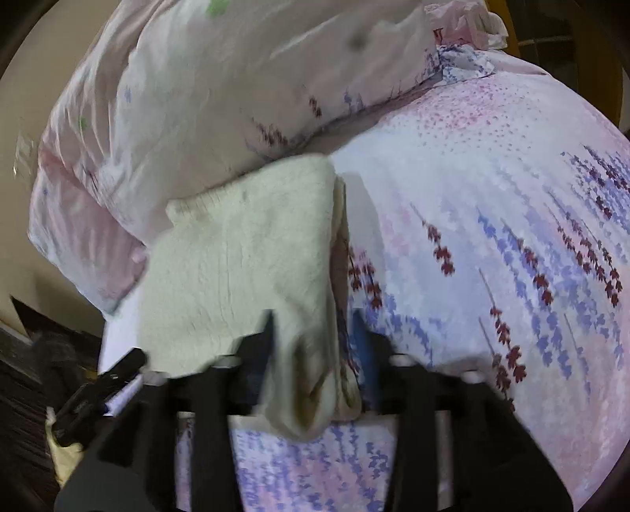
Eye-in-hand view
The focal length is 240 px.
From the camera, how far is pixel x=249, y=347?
Roughly 8.7 centimetres
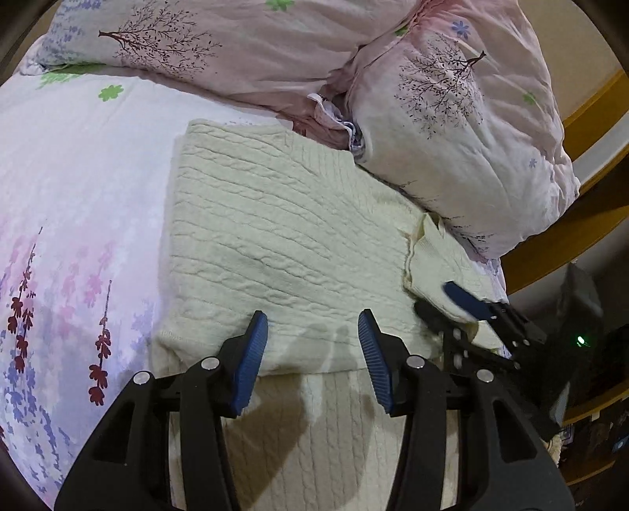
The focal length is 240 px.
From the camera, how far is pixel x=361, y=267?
Roughly 16.6 centimetres
